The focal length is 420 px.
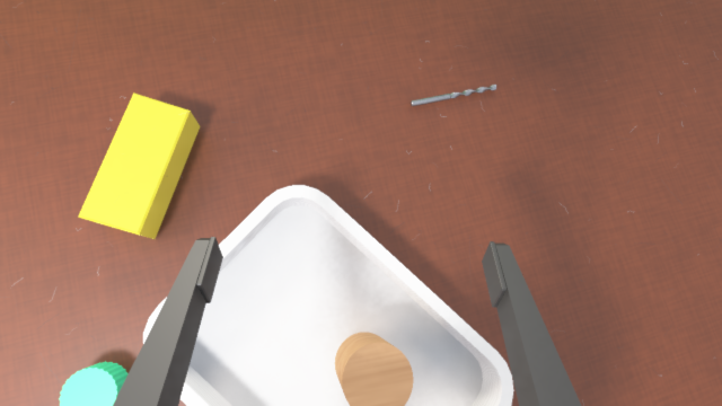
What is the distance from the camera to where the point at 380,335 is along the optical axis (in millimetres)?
253

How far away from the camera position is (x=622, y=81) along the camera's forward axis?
0.316 meters

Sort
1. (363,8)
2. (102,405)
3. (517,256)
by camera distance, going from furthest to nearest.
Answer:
1. (363,8)
2. (517,256)
3. (102,405)

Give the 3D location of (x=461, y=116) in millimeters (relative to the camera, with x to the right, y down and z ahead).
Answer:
(71, -61, 292)

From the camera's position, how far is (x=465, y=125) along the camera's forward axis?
0.291 m

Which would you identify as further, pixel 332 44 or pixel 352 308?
pixel 332 44

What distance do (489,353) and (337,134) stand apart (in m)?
0.163

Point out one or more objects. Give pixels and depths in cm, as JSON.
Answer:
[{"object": "block", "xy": [141, 167], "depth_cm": 23.0}, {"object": "cap", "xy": [94, 386], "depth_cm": 21.4}, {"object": "tray", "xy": [314, 305], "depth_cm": 25.1}, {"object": "cylinder", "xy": [372, 371], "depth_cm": 20.3}]

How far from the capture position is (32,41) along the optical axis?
0.261 meters

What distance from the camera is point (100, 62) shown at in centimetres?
26.4

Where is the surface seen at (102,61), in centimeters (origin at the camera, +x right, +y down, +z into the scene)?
(-16.5, -9.0, 26.5)

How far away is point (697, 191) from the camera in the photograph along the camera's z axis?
307 mm

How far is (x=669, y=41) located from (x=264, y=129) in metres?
0.324

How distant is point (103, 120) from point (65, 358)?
140 millimetres

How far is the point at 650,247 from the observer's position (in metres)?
0.292

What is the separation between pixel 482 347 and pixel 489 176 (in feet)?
0.375

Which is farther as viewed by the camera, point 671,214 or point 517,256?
point 671,214

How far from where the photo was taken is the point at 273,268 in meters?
0.251
